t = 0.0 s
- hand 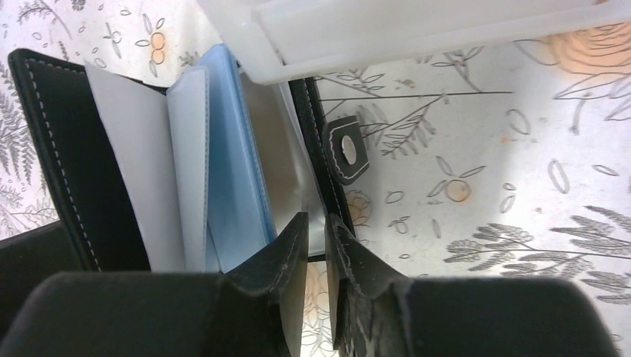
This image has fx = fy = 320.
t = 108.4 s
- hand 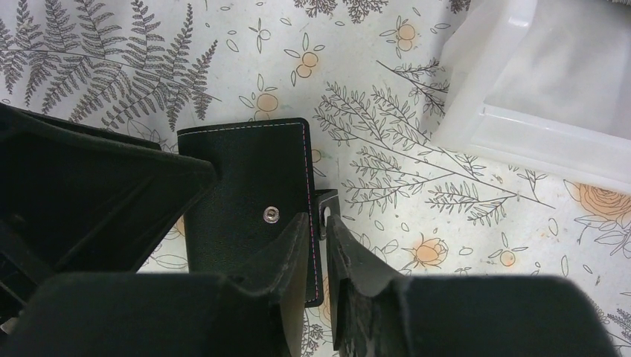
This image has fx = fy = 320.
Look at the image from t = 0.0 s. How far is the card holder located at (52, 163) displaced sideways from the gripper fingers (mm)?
left 77
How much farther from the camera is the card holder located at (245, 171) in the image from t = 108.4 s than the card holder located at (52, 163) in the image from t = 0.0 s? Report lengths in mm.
82
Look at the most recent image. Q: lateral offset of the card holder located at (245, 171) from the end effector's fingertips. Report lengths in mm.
left 39
